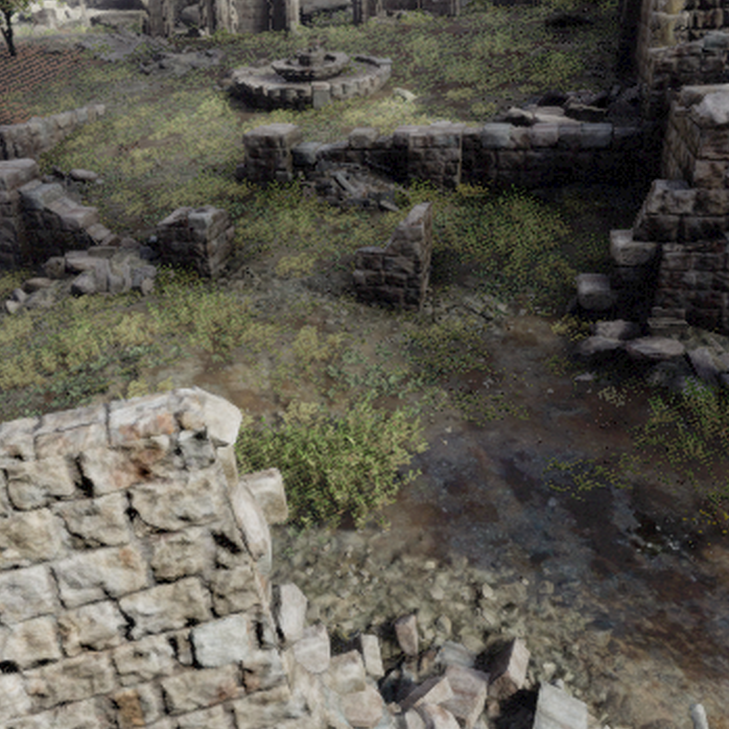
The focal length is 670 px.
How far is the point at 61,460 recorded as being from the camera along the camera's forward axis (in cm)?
377

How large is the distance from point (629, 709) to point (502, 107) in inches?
724

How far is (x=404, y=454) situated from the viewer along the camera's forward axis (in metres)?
10.6

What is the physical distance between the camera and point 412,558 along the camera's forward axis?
9340 millimetres

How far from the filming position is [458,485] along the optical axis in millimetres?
10340

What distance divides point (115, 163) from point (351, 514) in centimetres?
1610

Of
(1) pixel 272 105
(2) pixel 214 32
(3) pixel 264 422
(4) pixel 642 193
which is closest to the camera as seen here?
(3) pixel 264 422

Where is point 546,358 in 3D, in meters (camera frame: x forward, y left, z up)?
(12.48, -3.08, 0.21)

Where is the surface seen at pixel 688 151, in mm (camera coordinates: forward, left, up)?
(12169, -5485, 3771)

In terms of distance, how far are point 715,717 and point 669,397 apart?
512cm

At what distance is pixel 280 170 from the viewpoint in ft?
59.4

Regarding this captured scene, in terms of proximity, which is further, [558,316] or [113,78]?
[113,78]

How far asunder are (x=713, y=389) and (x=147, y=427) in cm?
937

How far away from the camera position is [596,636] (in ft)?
28.0

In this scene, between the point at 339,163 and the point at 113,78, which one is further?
the point at 113,78

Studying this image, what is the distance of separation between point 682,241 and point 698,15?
981 centimetres

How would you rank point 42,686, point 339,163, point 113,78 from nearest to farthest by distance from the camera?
point 42,686 < point 339,163 < point 113,78

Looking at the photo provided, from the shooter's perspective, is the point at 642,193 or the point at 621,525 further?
the point at 642,193

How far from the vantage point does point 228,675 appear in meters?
5.09

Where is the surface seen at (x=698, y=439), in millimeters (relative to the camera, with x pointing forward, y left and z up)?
(11008, -4797, -992)

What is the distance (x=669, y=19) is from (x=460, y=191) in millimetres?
7155

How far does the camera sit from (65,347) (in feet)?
36.4

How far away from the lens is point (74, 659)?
14.8 ft
